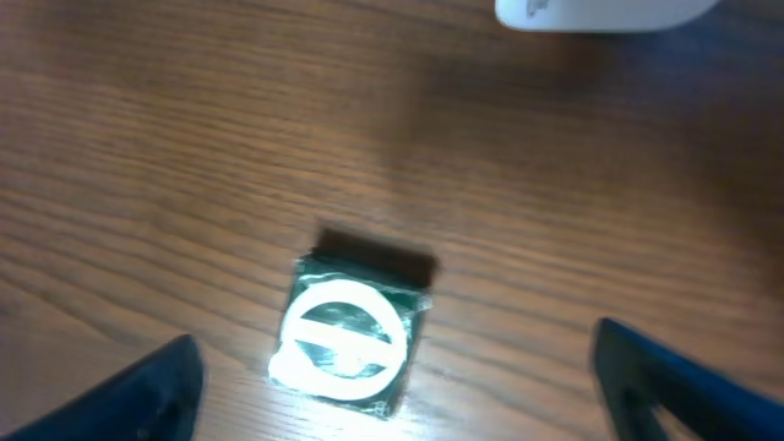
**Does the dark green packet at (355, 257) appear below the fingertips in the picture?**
No.

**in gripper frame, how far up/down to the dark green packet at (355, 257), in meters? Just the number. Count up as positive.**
-0.031

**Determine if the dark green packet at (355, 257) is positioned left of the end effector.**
Yes.

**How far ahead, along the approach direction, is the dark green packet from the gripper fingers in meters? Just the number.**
0.105

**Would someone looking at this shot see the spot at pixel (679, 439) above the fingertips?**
No.

